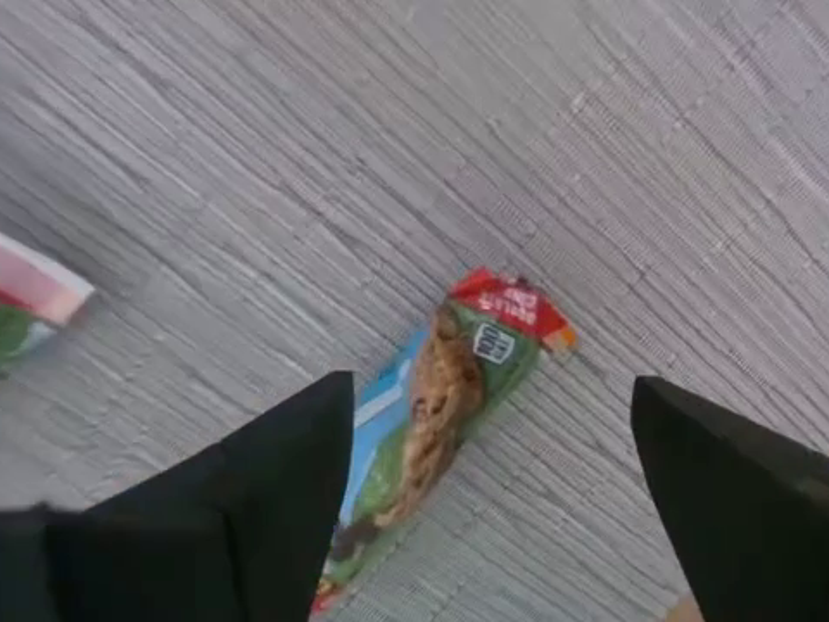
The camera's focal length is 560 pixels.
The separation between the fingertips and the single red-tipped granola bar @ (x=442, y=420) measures 12 mm.
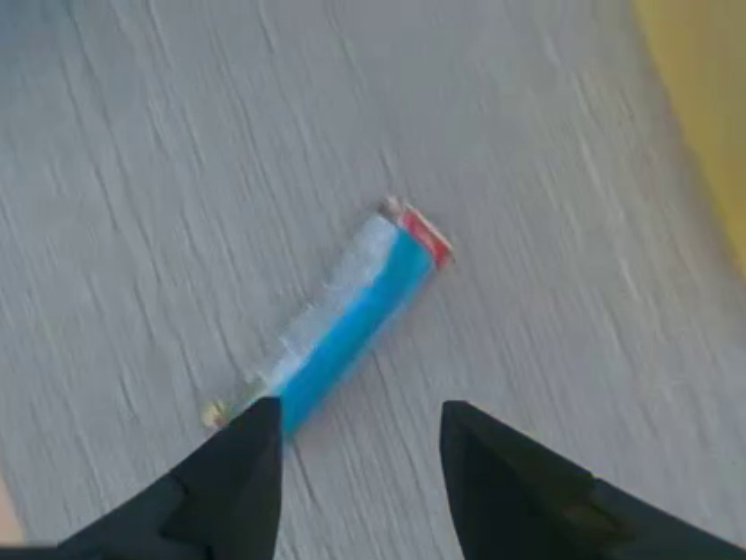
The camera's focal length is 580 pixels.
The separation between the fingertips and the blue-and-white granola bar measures 127 mm.
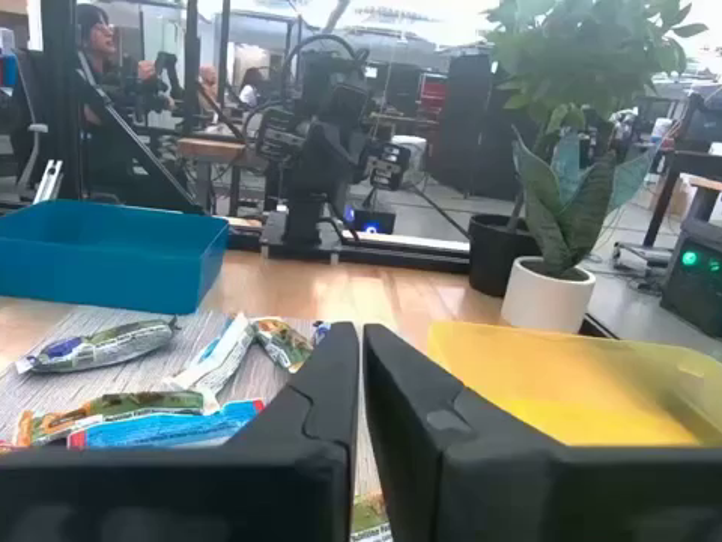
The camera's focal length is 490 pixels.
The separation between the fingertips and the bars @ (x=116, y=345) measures 364 mm.
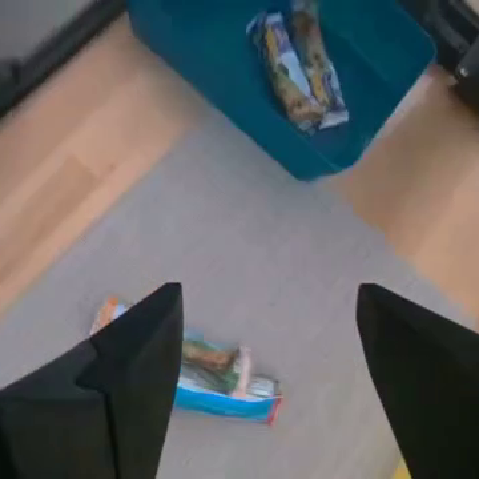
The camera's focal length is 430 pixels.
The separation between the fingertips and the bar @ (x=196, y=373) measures 247 mm.
